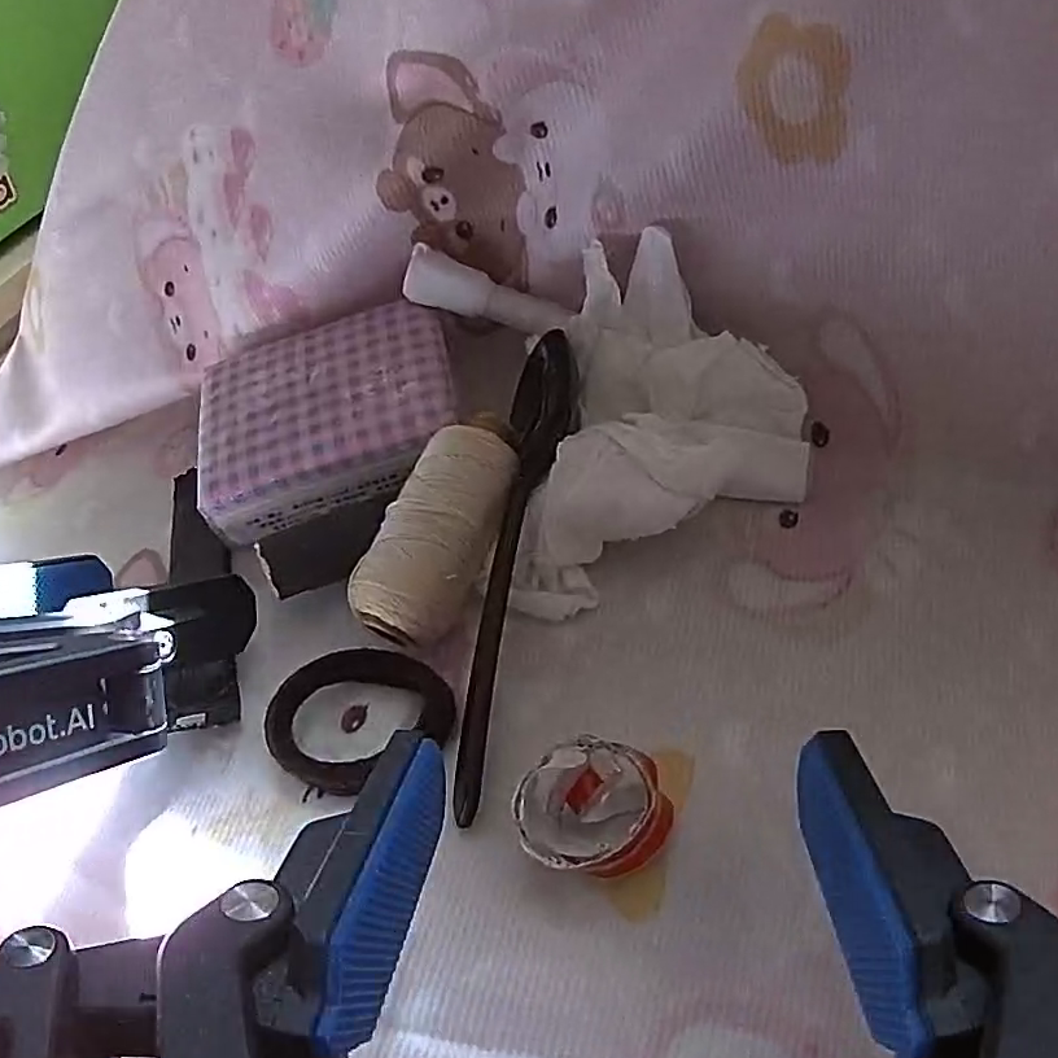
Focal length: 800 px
**Question:** Which side edge of the image is the pink cartoon-print cloth at (1013, 472) not close to, right or left?
A) left
B) right
**Answer:** A

**Question:** After mirroring the image left-to-right, is the pink cartoon-print cloth at (1013, 472) on the left or right side?
A) right
B) left
**Answer:** B

**Question:** Which side edge of the image, left or right, would the checked pink box at (326, 414) reach if pushed sideways along the longest route out?
A) right
B) left
**Answer:** A

**Question:** Sliding the checked pink box at (326, 414) straight sideways out of the frame, which way is the longer trip, left or right?
A) left
B) right
**Answer:** B

